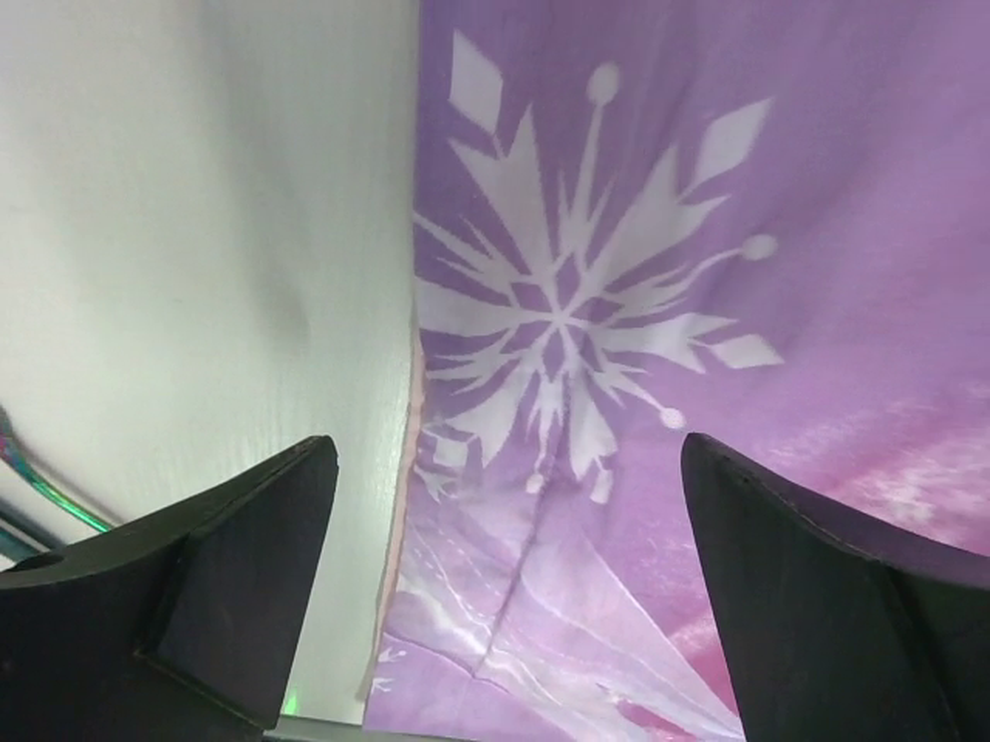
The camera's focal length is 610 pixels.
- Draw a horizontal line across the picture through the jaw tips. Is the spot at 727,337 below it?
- no
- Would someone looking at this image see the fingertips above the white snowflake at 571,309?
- no
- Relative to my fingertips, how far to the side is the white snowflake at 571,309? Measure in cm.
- 1.6 cm right
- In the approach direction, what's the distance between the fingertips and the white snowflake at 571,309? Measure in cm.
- 3.1 cm
